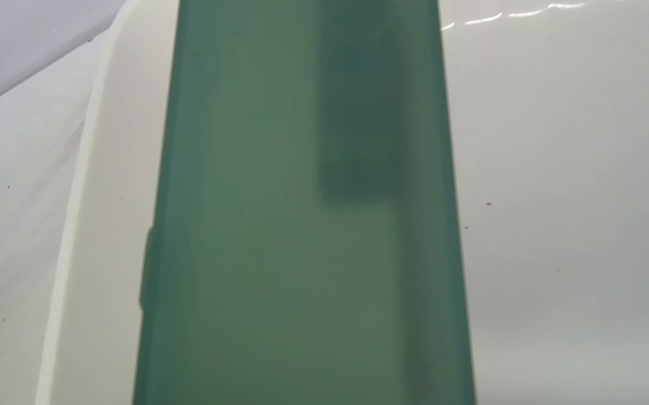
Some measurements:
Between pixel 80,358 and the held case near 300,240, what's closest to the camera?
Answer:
The held case near 300,240
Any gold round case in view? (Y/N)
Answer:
N
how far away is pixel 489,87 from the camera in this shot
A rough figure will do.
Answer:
21 cm
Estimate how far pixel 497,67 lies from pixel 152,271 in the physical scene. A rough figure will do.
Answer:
19 cm
